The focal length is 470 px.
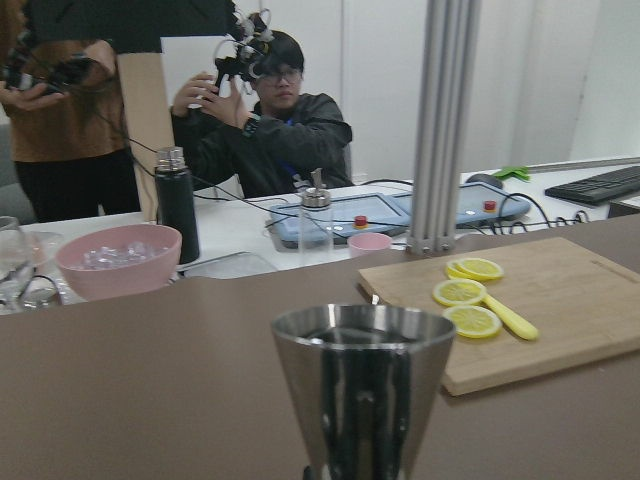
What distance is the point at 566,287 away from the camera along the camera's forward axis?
557 millimetres

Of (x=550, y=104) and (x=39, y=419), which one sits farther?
(x=550, y=104)

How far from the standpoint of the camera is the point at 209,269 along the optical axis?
0.84 meters

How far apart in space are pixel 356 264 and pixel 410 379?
0.53 m

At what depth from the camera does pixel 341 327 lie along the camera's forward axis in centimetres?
20.0

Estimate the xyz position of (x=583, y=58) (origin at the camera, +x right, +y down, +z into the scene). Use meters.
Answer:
(1.241, -0.870, 2.185)

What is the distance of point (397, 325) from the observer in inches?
7.73

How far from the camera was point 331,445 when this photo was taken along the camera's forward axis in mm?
151

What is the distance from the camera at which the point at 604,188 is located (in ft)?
3.96

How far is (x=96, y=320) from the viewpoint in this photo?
0.56 metres

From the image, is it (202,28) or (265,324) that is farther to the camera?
(202,28)

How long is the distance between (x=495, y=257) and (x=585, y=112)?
205.0cm

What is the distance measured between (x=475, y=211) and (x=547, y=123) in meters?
1.68

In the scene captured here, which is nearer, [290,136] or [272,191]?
[290,136]

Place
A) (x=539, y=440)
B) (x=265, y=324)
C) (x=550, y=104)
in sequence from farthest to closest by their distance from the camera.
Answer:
1. (x=550, y=104)
2. (x=265, y=324)
3. (x=539, y=440)

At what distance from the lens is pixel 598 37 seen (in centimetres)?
213.6

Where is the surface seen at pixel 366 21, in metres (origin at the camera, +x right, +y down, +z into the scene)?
(0.252, -1.212, 2.545)

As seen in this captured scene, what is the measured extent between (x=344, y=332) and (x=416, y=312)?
31 millimetres

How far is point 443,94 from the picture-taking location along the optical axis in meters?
0.60

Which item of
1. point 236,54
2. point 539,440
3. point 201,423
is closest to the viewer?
point 539,440

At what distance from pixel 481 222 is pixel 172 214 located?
0.66 meters

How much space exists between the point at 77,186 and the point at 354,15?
5.820 ft

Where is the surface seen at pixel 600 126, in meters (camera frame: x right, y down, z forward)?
(1.402, -0.582, 2.321)
